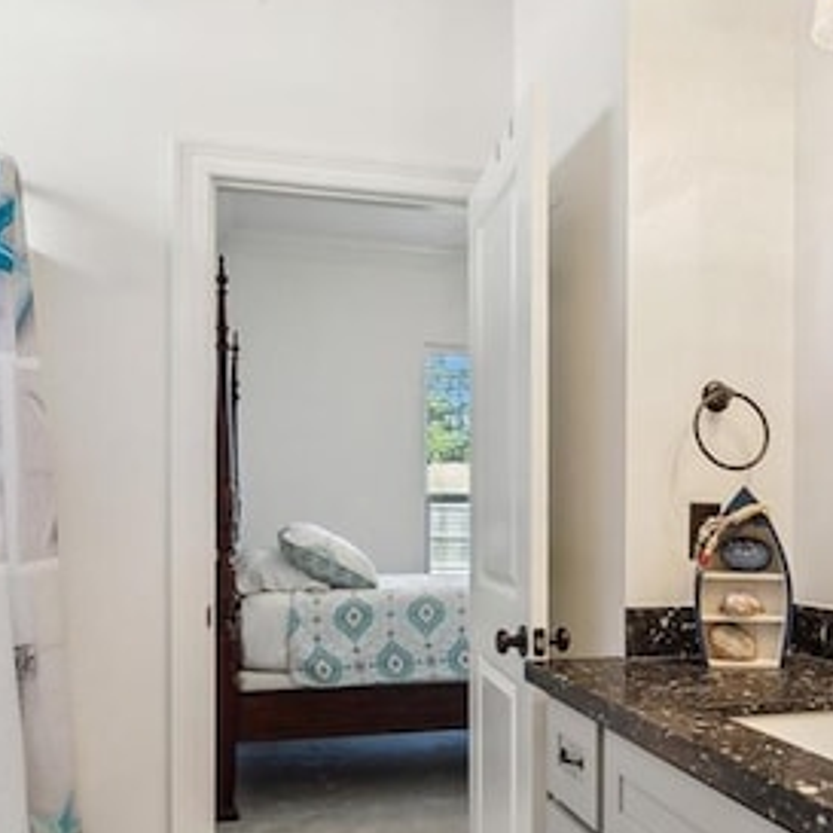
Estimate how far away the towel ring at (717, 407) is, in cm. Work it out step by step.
Opposite edges: (725, 382), (725, 472)
Real size ≈ 19.1 cm
Size in the image = 472 - 382 = 90 px
Focal length ≈ 920 px
Depth = focal length × real size / size in the image = 920 × 19.1 / 90 = 195.2 cm
